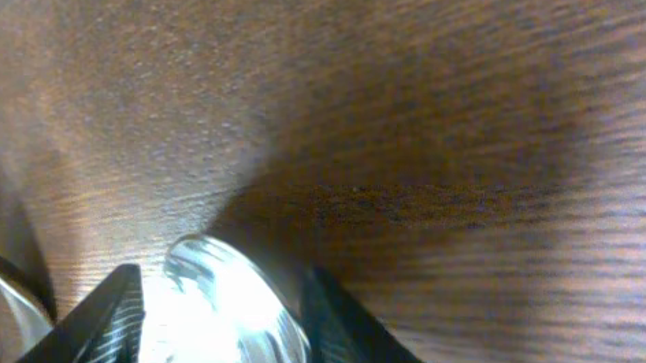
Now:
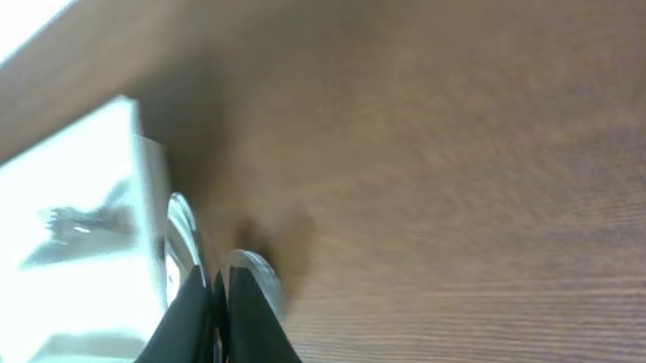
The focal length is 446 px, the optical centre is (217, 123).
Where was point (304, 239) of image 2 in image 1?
[60, 195]
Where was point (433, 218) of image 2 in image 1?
[245, 141]
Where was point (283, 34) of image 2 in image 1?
out of view
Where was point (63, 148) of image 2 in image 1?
out of view
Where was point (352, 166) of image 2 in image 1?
[92, 43]
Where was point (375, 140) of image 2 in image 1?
out of view
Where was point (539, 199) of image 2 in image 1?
[495, 61]
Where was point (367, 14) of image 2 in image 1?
out of view
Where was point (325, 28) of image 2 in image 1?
out of view
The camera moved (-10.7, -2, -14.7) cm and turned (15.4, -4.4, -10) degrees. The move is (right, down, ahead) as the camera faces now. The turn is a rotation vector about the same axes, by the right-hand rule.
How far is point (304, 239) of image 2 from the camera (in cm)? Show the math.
Same point in image 1: (60, 195)
Lens distortion: small
Without the rotation = (60, 195) rotated by (-15.4, 4.4, 10) degrees = (66, 295)
Shift in x = 66 - 304 = -238 px
Pixels from centre = 66 - 217 = -151 px
Depth = (focal length * move right - pixels from centre * move ahead) / shift = (446 * (-10.7) - (-151) * (-14.7)) / (-238) = (-4772.2 - 2219.7) / (-238) = -6991.9 / (-238) = 29.4 cm
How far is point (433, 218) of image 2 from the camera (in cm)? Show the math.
Same point in image 1: (245, 141)
Lens distortion: small
Without the rotation = (245, 141) rotated by (-15.4, 4.4, 10) degrees = (267, 274)
Shift in x = 267 - 433 = -166 px
Pixels from centre = 267 - 217 = 50 px
Depth = (focal length * move right - pixels from centre * move ahead) / shift = (446 * (-10.7) - 50 * (-14.7)) / (-166) = (-4772.2 - (-735)) / (-166) = -4037.2 / (-166) = 24.3 cm
